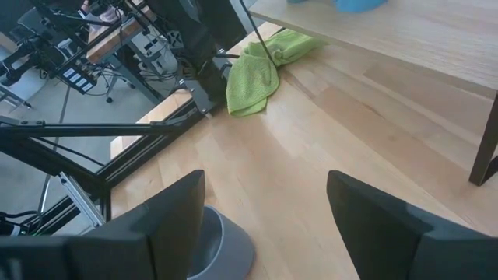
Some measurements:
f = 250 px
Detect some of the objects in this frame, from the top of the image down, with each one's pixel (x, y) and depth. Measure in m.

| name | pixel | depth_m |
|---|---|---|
| wooden shelf | [454, 43] | 0.217 |
| green cloth | [253, 77] | 0.521 |
| gray cup | [223, 250] | 0.276 |

